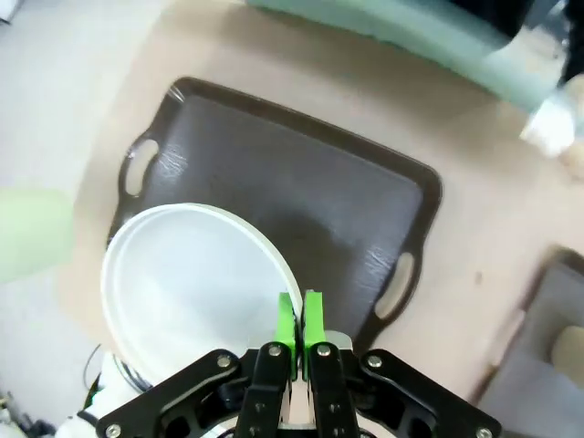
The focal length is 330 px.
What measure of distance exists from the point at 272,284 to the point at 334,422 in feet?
0.325

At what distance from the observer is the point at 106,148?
467 mm

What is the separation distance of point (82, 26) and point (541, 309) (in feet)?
7.495

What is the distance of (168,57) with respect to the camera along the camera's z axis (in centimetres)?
45.0

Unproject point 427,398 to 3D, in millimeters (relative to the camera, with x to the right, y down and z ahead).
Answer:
(39, 51, 84)

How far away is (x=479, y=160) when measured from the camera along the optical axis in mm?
372

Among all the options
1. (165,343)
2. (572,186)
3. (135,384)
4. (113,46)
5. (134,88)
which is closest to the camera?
(165,343)

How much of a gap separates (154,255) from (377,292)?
289 millimetres

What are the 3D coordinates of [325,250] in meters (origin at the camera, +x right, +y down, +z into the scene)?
(0.035, 0.030, 0.401)

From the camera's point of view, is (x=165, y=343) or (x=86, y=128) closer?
(x=165, y=343)

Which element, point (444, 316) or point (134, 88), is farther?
point (134, 88)

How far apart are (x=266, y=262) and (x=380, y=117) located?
0.303 m

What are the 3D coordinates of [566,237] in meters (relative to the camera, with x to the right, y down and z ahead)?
(0.370, 0.016, 0.347)

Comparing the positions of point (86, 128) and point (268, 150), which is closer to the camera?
point (268, 150)

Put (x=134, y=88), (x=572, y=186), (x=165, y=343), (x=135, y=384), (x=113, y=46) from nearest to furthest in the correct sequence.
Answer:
(x=165, y=343) → (x=572, y=186) → (x=134, y=88) → (x=135, y=384) → (x=113, y=46)

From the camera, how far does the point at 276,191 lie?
41.2 cm

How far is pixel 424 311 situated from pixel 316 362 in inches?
12.94

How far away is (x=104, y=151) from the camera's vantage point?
1.532 feet

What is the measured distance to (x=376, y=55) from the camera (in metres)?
0.397

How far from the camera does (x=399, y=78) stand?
39.1 cm

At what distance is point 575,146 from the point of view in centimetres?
34.4

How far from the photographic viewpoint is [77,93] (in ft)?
4.535

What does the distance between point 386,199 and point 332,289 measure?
128 mm
